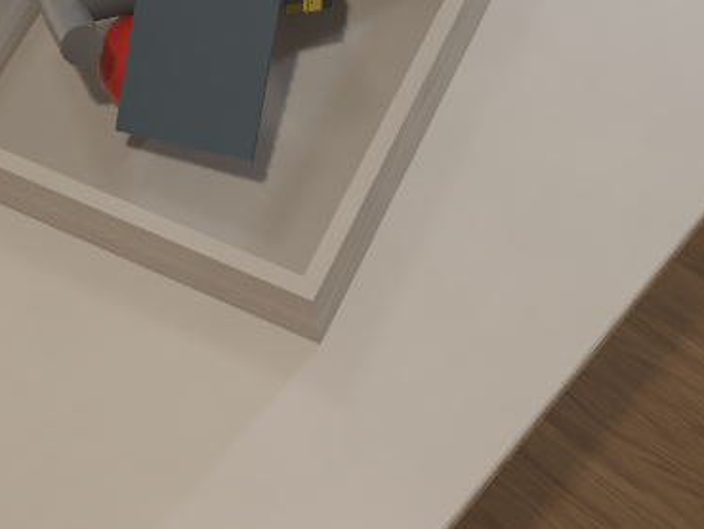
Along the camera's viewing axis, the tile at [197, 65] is 75 cm out.
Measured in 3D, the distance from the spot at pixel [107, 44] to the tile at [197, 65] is 7 cm.
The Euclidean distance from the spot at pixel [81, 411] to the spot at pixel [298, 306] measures 16 cm.
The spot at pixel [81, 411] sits 76 cm from the camera.
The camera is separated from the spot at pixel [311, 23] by 86 cm.
